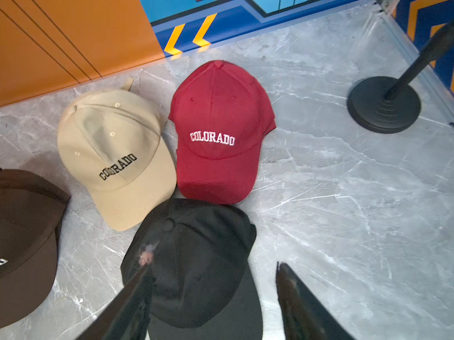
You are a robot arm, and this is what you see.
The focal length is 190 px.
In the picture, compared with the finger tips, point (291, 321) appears lower.
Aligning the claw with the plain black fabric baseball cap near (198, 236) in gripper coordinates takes 2.2 cm to the left and 9.8 cm down.
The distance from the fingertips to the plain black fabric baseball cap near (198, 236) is 15.6 cm.
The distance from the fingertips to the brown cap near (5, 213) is 41.1 cm.
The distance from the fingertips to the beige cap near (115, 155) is 30.3 cm.
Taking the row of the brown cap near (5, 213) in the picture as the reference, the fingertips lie below it.
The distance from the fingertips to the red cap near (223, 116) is 24.8 cm.
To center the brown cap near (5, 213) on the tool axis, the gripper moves 34.8 cm to the left and 11.8 cm down.
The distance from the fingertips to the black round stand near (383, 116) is 41.8 cm.
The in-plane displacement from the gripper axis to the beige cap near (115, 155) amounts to 17.5 cm to the left and 4.5 cm down.
